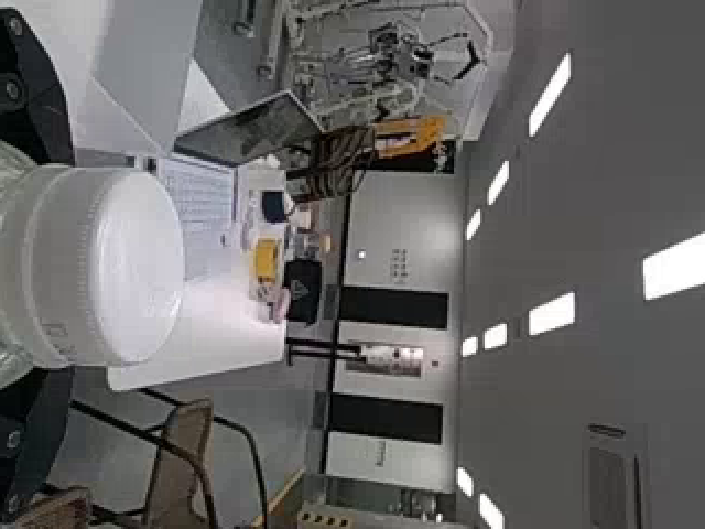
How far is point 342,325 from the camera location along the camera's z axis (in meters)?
8.573

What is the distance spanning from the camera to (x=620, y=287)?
3.578 m

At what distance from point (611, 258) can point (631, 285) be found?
0.375 meters

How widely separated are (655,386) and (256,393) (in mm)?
3437

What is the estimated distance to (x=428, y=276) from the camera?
868.4 centimetres

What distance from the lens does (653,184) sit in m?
3.270

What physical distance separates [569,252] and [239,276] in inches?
159.34

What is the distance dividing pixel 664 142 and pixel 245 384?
3.831 m

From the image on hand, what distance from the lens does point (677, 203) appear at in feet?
9.841

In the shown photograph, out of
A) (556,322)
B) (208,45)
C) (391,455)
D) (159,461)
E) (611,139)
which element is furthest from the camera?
(391,455)

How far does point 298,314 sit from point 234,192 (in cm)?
74.0

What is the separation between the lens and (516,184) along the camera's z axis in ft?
21.141

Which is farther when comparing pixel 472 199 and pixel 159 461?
pixel 472 199

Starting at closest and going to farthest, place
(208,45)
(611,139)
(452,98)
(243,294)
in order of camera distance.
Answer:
(243,294)
(208,45)
(611,139)
(452,98)

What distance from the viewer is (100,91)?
28.9cm

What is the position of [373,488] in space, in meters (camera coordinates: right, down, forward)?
(0.346, 3.910, 8.394)

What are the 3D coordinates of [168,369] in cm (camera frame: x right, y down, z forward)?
(-33.5, 19.0, 84.3)

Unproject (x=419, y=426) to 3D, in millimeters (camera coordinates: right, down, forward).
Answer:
(1151, 2835, 8486)

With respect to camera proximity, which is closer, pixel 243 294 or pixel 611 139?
pixel 243 294

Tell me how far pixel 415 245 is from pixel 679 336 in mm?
5967

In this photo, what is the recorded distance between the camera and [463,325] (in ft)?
28.351

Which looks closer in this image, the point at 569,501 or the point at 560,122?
the point at 569,501

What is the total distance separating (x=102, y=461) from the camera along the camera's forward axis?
2.079 meters
